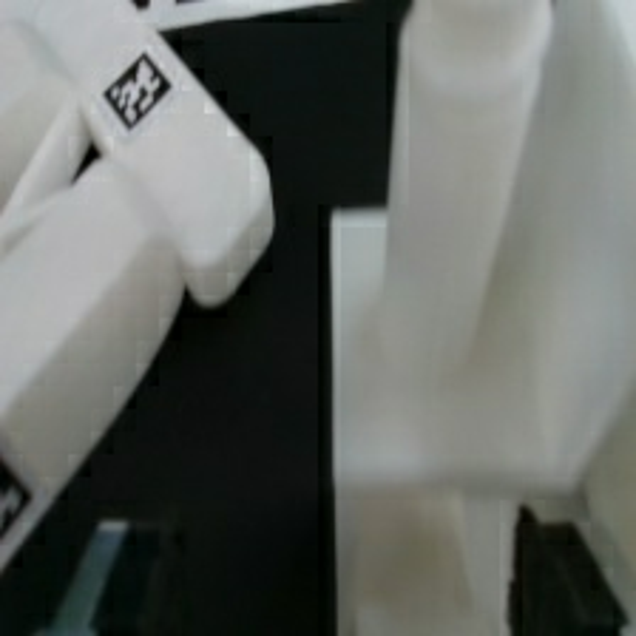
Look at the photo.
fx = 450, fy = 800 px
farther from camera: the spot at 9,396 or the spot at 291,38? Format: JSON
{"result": "spot at 291,38"}
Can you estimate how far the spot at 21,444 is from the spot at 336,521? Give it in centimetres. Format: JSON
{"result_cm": 9.1}
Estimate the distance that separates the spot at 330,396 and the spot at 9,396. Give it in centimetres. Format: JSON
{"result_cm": 9.2}
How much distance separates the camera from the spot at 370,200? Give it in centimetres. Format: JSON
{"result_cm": 17.8}
